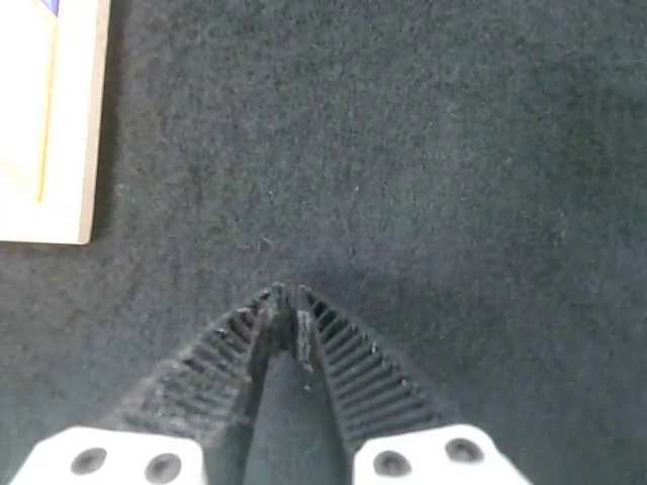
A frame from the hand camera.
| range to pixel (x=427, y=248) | 5 inches |
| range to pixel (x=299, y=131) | 5 inches |
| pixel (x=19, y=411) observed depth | 5 inches |
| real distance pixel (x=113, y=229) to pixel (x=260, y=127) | 2 inches |
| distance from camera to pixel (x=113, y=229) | 5 inches |
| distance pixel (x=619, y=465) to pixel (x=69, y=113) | 7 inches |
